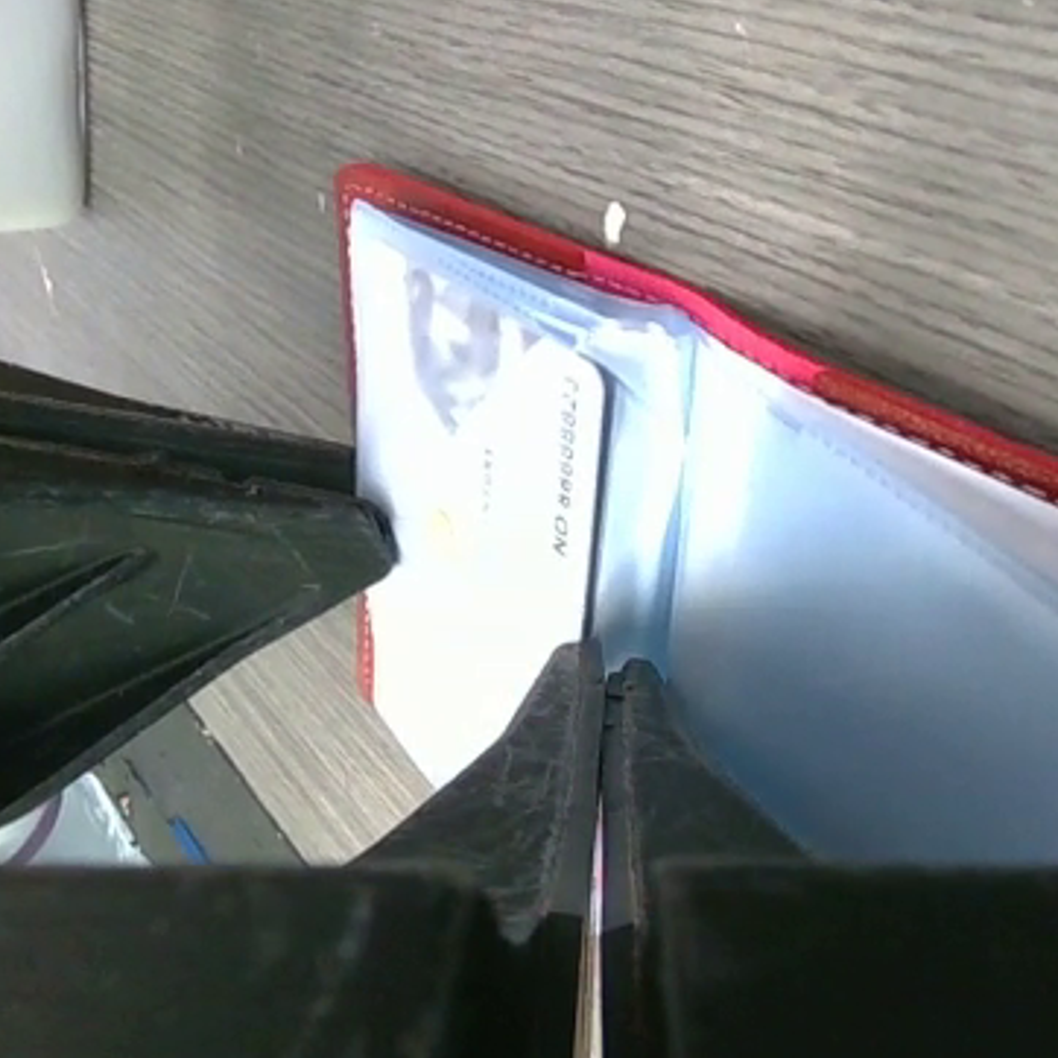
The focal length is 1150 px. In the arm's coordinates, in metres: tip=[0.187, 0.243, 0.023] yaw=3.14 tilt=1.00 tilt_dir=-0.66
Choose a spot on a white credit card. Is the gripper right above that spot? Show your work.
White credit card: pixel (480, 413)
Spot straight below the gripper: (648, 659)
Offset right in the image ~ -0.027 m
Offset up in the image ~ 0.030 m
Image right, in the arm's axes = (cos(yaw), sin(yaw)) = (cos(3.14), sin(3.14)) = (-1.000, 0.002)
Image up, in the arm's axes = (-sin(yaw), cos(yaw)) = (-0.002, -1.000)
Move = offset right * image right + offset up * image up = -0.027 * (-1.000, 0.002) + 0.030 * (-0.002, -1.000) = (0.027, -0.030) m
New position = tip + move = (0.187, 0.243) + (0.027, -0.030) = (0.214, 0.213) m
Distance to move = sqrt(0.027**2 + (-0.030)**2) = 0.040 m
Lined up (within 0.02 m)? 0.040 >= 0.02, so no
